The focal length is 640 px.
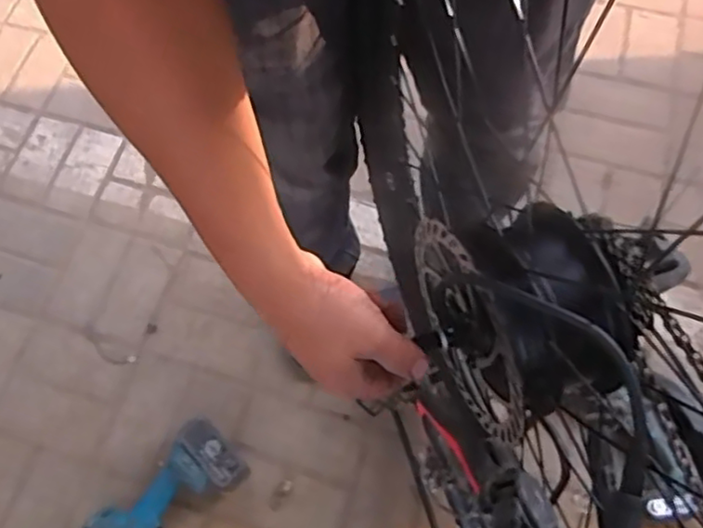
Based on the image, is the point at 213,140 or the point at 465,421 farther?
the point at 465,421

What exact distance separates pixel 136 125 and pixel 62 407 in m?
0.823

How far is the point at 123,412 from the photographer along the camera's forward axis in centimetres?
99.5

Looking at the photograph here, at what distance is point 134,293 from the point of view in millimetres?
1079

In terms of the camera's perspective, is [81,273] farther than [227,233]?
Yes

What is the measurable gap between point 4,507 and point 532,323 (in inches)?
34.59

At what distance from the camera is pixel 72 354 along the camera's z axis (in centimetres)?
102.9

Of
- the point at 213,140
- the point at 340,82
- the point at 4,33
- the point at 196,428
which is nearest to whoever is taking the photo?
the point at 213,140

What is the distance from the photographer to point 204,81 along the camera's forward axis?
31.7cm

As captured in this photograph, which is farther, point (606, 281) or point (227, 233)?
point (606, 281)

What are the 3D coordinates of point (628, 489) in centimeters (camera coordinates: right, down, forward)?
(13.4, 11.2, 34.2)

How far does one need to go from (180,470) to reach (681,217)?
984mm

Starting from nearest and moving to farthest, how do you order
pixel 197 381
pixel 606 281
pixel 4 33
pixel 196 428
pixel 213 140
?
pixel 213 140 → pixel 606 281 → pixel 196 428 → pixel 197 381 → pixel 4 33

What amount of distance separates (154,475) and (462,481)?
57.1 cm

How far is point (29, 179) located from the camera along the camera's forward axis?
1.141m

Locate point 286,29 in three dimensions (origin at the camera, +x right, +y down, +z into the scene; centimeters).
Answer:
(-5.5, -19.1, 51.6)

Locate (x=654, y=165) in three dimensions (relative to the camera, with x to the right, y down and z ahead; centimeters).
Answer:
(56.4, -18.8, 131.0)

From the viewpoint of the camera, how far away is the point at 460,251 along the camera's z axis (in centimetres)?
39.6

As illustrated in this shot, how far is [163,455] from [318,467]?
24.0cm

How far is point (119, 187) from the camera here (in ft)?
3.785

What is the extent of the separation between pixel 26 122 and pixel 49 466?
67.7 cm

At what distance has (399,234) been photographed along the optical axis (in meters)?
0.721

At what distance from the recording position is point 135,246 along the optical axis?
111.3 cm
